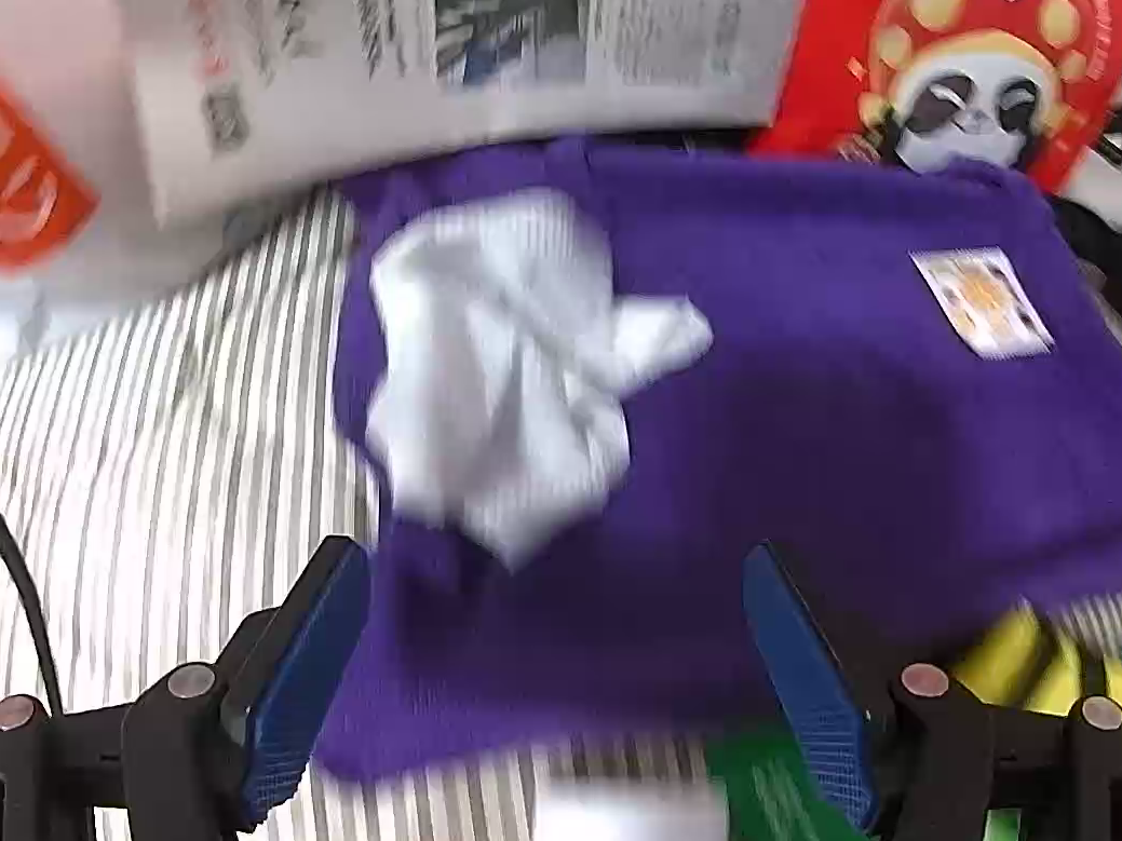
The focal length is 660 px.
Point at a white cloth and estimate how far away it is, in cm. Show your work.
Pixel: (512, 370)
Edge pixels: (369, 282), (630, 452)
Size in pixels = √((630 − 369)² + (452 − 282)²) = 311 px
Actual size ≈ 10.3 cm
Depth = focal length × actual size ÷ size in pixels = 660 × 10.3 ÷ 311 = 21.9 cm
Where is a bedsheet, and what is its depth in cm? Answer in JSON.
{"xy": [158, 492], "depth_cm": 21.5}
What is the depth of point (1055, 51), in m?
0.242
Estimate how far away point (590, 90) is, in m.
0.258
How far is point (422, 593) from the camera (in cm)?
16.8
